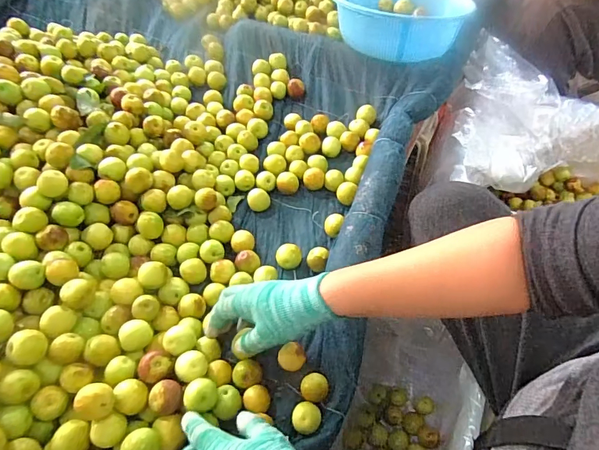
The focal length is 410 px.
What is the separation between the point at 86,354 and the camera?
46.4 cm

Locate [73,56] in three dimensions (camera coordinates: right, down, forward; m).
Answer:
(-0.420, -0.314, 0.807)

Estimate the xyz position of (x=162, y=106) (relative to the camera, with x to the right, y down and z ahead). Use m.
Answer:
(-0.238, -0.206, 0.743)

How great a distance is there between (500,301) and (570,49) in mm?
767

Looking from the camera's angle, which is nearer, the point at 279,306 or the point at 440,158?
the point at 279,306

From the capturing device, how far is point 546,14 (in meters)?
0.811

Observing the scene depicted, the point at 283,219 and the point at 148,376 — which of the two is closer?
the point at 148,376

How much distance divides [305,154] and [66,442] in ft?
1.616

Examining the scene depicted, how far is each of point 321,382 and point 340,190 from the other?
28.2cm

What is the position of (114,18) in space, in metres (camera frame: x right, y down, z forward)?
(-0.420, -0.472, 0.981)

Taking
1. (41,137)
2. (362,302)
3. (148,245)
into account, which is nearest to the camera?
(362,302)

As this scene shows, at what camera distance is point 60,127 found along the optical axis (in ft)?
2.129

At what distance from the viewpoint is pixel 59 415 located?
44.9 cm

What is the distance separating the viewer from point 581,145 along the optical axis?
0.837m

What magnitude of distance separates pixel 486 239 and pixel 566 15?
728 millimetres

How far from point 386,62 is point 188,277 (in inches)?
20.38

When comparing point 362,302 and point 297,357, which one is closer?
point 362,302

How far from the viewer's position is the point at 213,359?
486 millimetres

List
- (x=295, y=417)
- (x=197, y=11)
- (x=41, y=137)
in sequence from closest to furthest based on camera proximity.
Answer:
(x=295, y=417), (x=41, y=137), (x=197, y=11)

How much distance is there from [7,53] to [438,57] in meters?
0.748

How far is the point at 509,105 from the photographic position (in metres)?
0.755

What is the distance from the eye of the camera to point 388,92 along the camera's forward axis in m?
0.754

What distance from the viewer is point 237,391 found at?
462 millimetres
